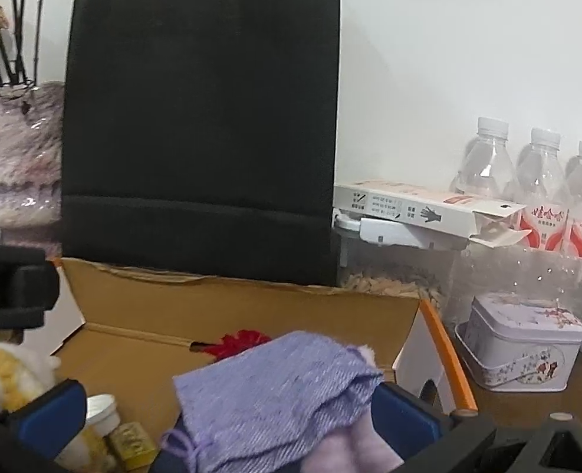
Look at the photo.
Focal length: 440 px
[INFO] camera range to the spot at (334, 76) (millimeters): 315
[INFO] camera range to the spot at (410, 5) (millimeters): 402
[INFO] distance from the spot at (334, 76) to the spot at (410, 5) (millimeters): 179
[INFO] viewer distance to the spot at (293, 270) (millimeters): 360
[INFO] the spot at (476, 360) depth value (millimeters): 351
